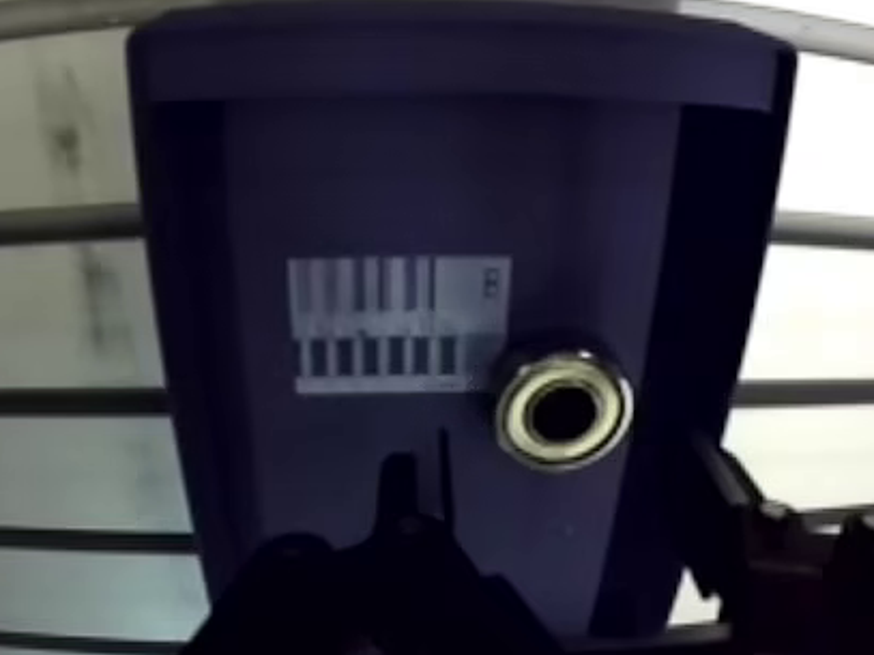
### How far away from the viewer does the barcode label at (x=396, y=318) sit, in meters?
0.190 meters

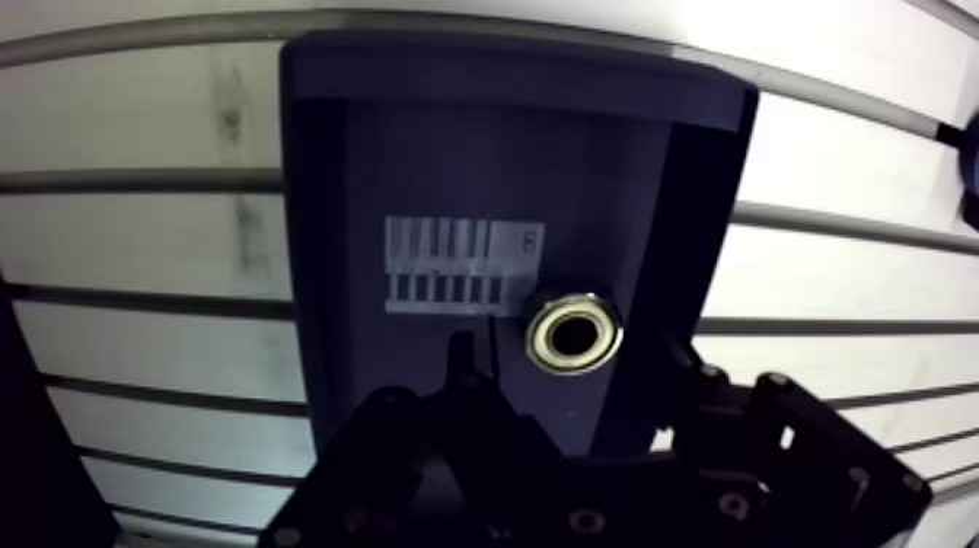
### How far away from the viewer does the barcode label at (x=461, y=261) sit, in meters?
0.181 meters

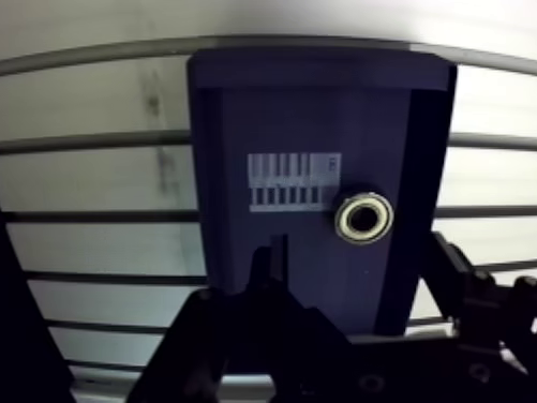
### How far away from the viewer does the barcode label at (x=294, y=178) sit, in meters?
0.226 meters

